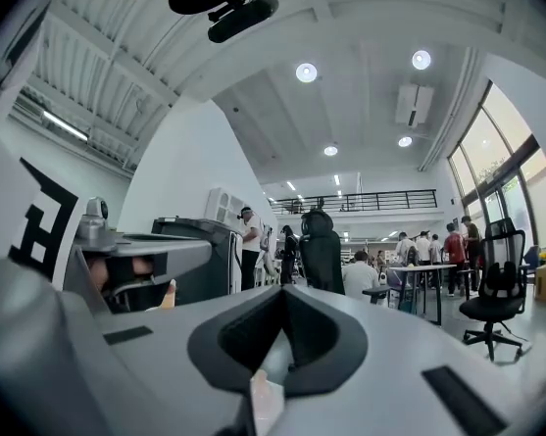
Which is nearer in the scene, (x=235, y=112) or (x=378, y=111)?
(x=378, y=111)

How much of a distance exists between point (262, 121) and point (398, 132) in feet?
16.950

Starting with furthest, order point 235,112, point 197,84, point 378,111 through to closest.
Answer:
1. point 235,112
2. point 378,111
3. point 197,84

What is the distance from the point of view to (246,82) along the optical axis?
3.642m

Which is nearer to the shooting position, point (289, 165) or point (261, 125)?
point (261, 125)

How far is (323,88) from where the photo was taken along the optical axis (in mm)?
3391

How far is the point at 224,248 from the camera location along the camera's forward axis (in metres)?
1.112

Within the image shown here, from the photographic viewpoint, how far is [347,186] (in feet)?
20.226

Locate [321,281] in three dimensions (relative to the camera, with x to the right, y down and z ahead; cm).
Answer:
(32.4, 43.9, 94.3)

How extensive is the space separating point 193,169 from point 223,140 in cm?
105.6

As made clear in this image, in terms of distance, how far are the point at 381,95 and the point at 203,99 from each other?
4.971 metres

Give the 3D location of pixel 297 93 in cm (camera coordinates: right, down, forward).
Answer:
(73.5, -397.0, 379.0)

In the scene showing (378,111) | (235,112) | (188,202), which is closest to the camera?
(188,202)

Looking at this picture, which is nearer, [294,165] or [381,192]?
[381,192]

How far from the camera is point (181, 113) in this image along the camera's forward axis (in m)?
1.203

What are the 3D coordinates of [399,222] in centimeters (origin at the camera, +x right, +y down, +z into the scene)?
(478.5, 23.8, 452.9)

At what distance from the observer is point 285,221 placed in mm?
6444

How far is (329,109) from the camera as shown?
13.125ft

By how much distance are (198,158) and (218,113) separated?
1.237 m

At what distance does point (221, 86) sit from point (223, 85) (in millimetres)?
26

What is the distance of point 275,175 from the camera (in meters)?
6.944

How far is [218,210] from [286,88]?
14.218 ft

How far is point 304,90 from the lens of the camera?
11.978ft
